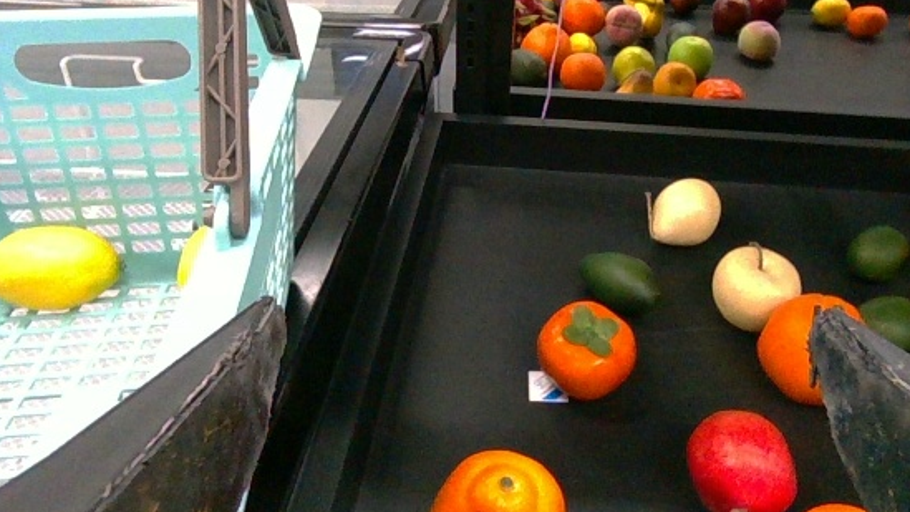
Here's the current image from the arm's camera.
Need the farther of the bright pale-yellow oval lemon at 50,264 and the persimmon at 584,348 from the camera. the persimmon
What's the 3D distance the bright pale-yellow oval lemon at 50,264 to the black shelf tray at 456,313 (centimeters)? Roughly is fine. ~37 cm
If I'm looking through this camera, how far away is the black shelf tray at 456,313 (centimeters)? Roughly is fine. ~69 cm
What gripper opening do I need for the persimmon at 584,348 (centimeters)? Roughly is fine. ~8 cm
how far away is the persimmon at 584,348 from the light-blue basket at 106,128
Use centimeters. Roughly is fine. ~41 cm
